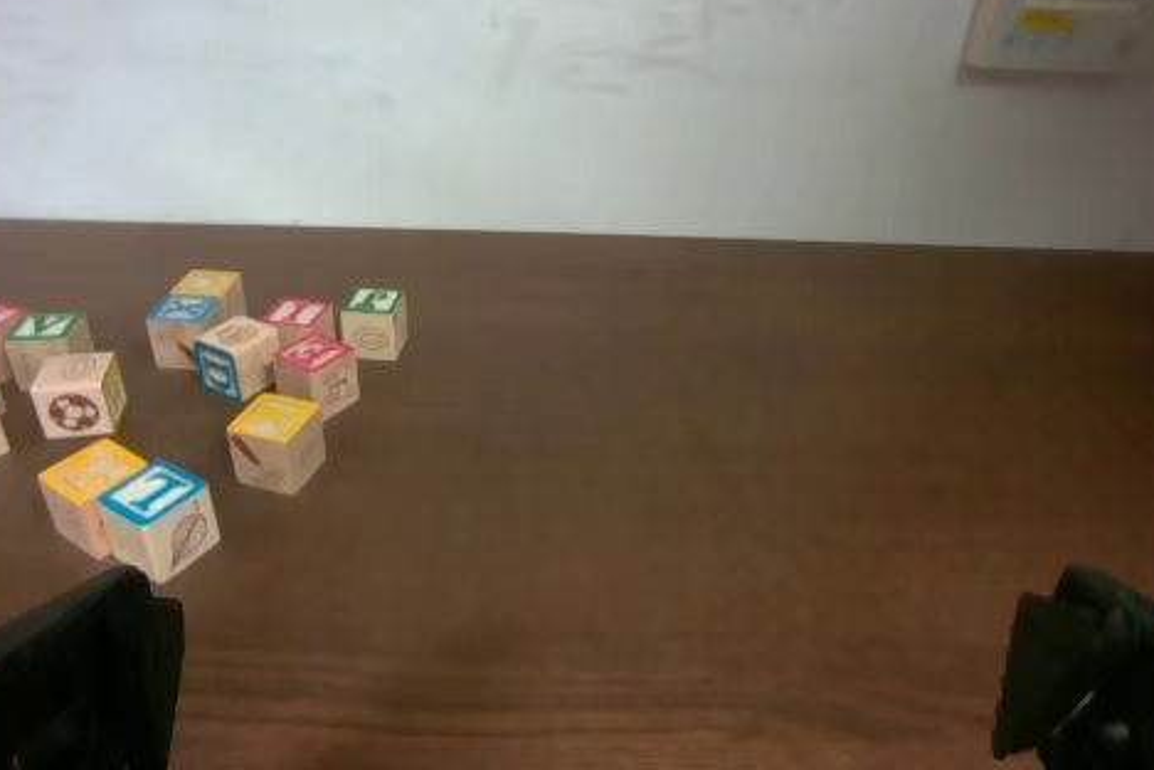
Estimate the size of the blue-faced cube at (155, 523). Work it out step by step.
Actual size ≈ 4.1 cm
Edge pixels: (115, 550), (208, 490)
Apparent size = √((208 − 115)² + (550 − 490)²) = 111 px
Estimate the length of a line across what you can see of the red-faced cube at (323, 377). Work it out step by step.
Actual size ≈ 4.0 cm
Edge pixels: (274, 377), (356, 377)
Apparent size = 356 − 274 = 82 px
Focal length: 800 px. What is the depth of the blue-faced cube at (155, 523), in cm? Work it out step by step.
Distance from the camera = focal length × actual size ÷ apparent size = 800 × 4.1 ÷ 111 = 29.5 cm
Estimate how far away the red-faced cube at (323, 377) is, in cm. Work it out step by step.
Distance from the camera = focal length × actual size ÷ apparent size = 800 × 4.0 ÷ 82 = 39.0 cm
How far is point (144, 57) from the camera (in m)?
0.553
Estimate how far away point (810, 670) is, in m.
0.289
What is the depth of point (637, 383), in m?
0.450
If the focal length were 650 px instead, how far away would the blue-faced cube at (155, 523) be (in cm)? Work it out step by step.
Distance from the camera = focal length × actual size ÷ apparent size = 650 × 4.1 ÷ 111 = 24.0 cm
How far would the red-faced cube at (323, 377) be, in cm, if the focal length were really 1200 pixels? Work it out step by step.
Distance from the camera = focal length × actual size ÷ apparent size = 1200 × 4.0 ÷ 82 = 58.5 cm
